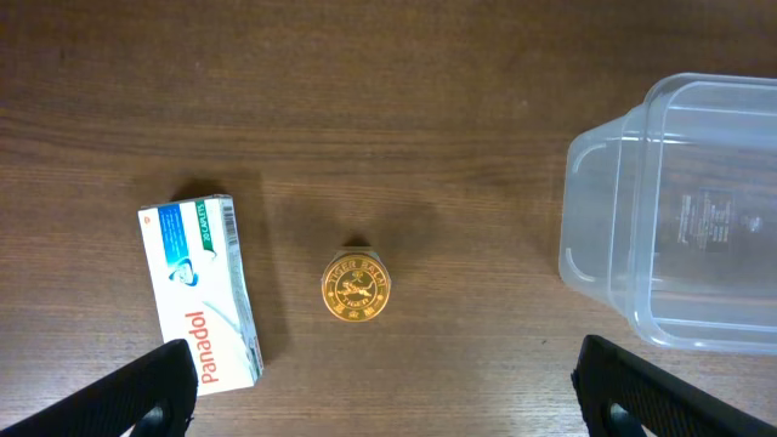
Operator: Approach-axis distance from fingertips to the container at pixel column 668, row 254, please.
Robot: about 7 inches
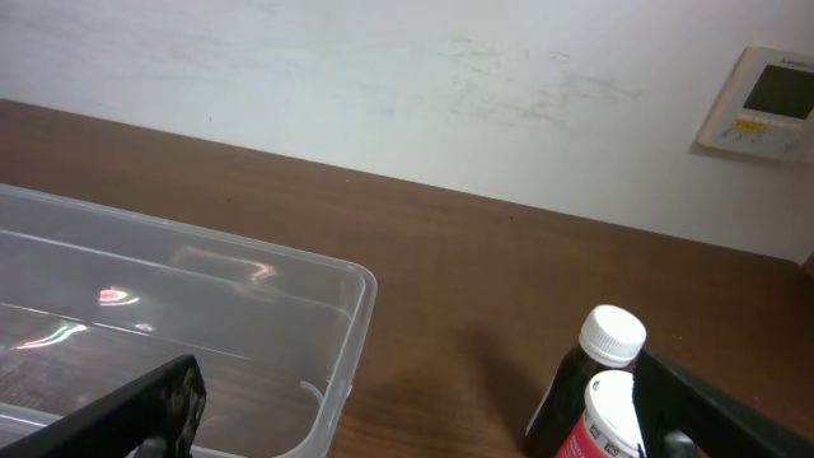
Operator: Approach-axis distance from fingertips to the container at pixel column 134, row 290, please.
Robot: about 7 inches
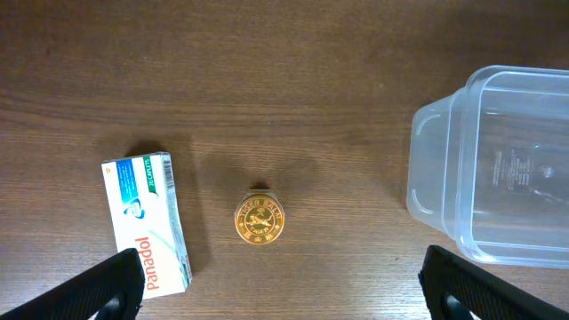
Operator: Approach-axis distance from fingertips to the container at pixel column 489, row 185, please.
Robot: about 7 inches
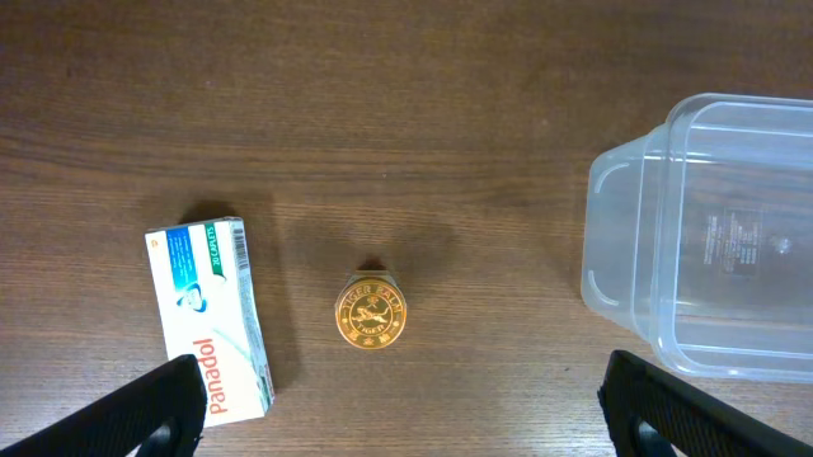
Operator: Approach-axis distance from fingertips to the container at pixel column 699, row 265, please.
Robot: about 7 inches
